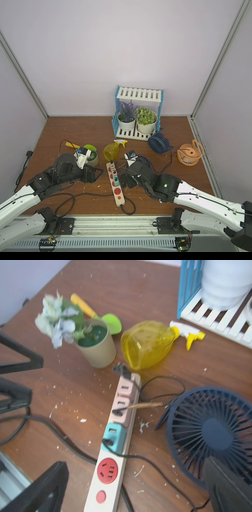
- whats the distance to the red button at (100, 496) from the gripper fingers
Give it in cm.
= 17.6
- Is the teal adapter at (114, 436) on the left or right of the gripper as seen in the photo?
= left
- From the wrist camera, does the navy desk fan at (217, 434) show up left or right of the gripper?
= right
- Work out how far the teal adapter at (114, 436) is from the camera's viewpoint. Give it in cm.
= 21.4
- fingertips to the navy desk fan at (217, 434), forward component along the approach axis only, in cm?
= 7.4
